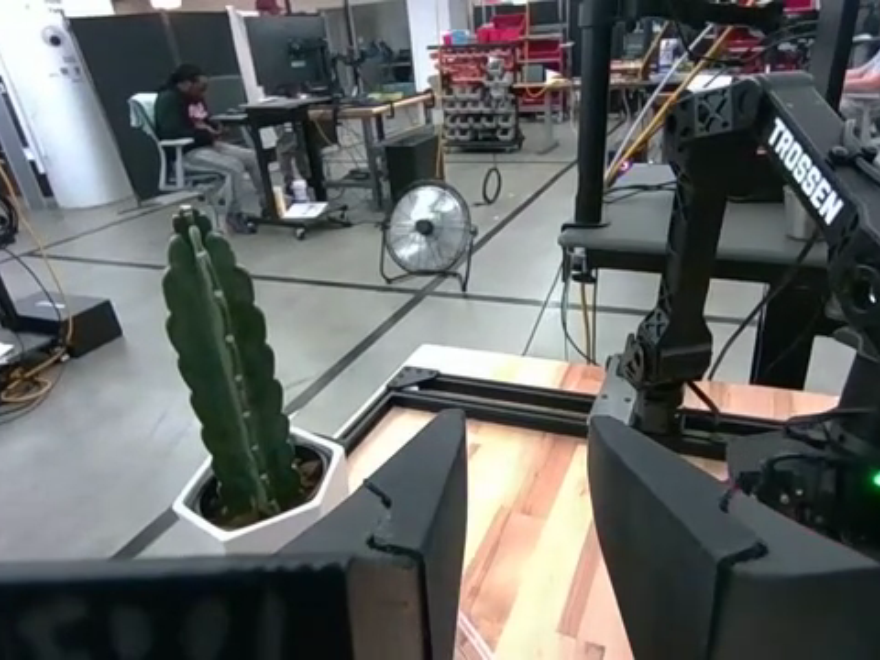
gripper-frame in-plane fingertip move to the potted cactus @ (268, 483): left by 18cm and down by 22cm
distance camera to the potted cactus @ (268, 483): 48cm
